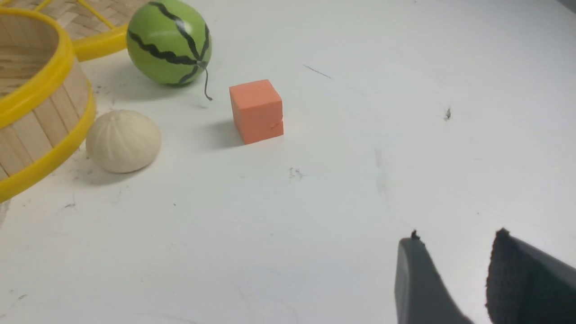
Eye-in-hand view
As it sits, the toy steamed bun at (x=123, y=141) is 4.2 centimetres tall.
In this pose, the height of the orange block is 3.5 centimetres.
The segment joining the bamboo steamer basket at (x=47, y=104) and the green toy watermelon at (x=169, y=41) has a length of 11.2 centimetres.
